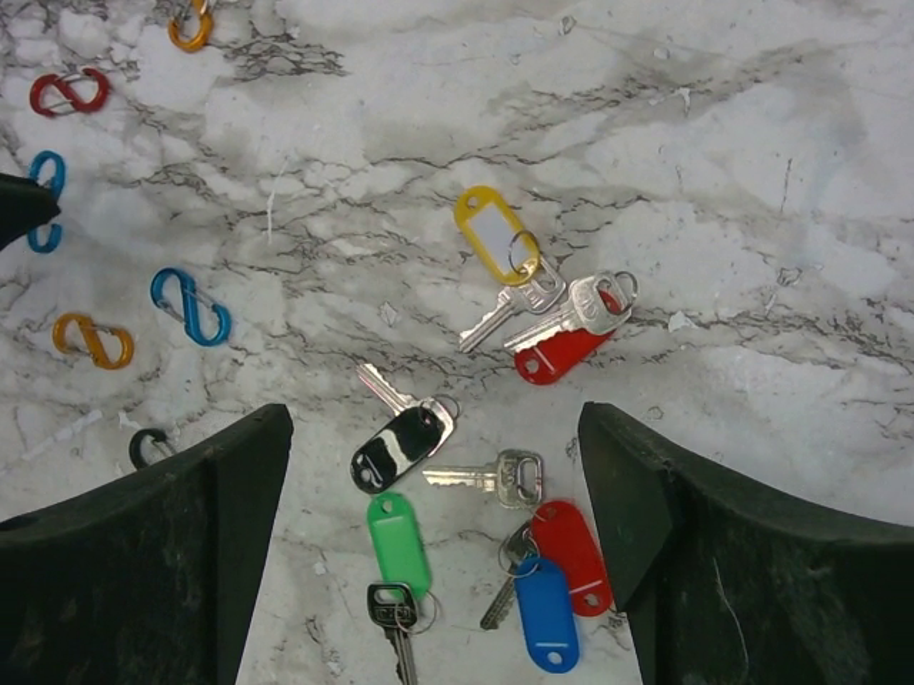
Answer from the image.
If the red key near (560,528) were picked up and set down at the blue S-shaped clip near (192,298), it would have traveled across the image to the left.
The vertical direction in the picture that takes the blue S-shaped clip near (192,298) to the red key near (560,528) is down.
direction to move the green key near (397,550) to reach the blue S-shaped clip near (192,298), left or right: left
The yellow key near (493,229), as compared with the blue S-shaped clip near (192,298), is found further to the right in the image.
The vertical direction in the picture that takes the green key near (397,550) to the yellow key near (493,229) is up.
